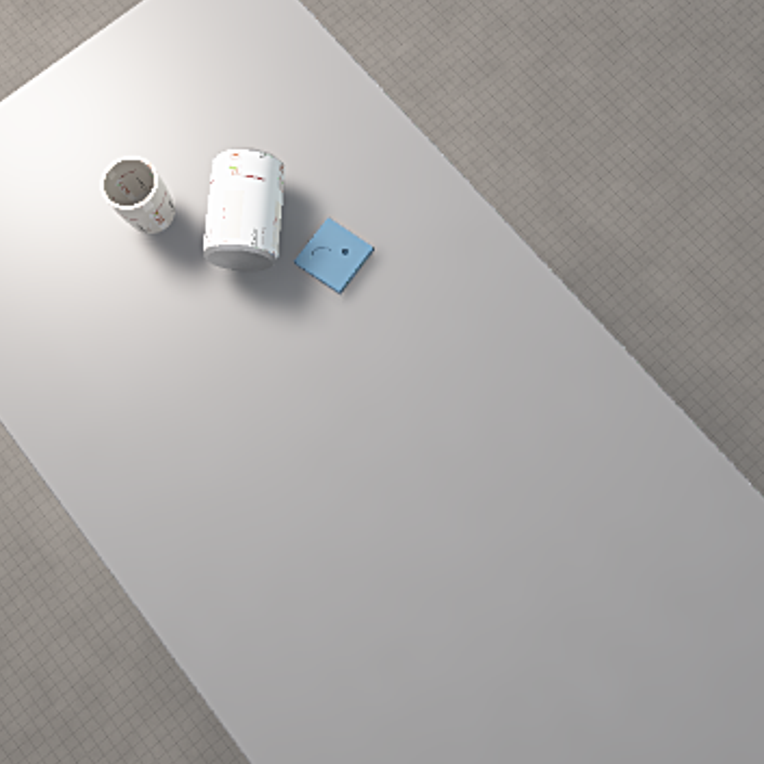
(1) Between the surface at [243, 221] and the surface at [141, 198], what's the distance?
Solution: 15.5 centimetres.
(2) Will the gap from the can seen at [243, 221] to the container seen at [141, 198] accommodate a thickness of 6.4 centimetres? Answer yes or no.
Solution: No.
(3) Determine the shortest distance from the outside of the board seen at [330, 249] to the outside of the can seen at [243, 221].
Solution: 1.9 centimetres.
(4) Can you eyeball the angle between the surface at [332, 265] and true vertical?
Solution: 83 deg.
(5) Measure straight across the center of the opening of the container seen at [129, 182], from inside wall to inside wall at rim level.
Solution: 5.2 centimetres.
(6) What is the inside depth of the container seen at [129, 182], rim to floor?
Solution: 7.3 centimetres.
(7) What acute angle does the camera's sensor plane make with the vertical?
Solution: 76 deg.
